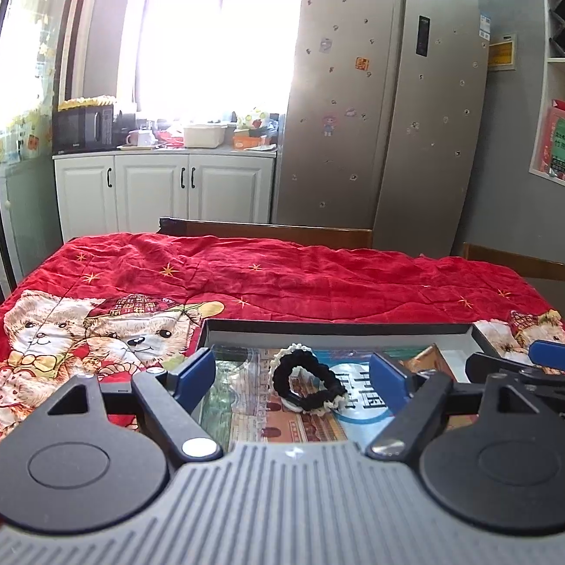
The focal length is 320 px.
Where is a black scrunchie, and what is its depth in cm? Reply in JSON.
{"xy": [300, 357], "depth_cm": 28.4}
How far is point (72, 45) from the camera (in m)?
1.342
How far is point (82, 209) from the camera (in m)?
1.623
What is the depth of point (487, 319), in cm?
43.5
